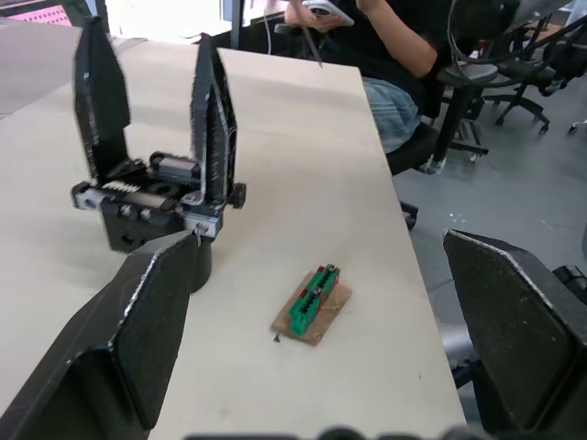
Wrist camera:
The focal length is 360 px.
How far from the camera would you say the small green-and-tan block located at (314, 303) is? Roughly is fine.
From the viewpoint of this photo, the small green-and-tan block located at (314, 303) is 0.20 m away.
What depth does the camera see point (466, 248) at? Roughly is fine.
As far as I can tell, point (466, 248) is 0.09 m from the camera.
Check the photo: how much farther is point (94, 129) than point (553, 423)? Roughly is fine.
The camera's distance to point (94, 129) is greater than its distance to point (553, 423) by 0.10 m.
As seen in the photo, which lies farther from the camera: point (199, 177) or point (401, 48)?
Of point (199, 177) and point (401, 48), the one with the larger depth is point (401, 48).
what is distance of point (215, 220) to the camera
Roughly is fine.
From where the picture was taken, point (215, 220) is about 0.18 m away.
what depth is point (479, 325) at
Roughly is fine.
Looking through the camera, point (479, 325) is about 0.08 m away.
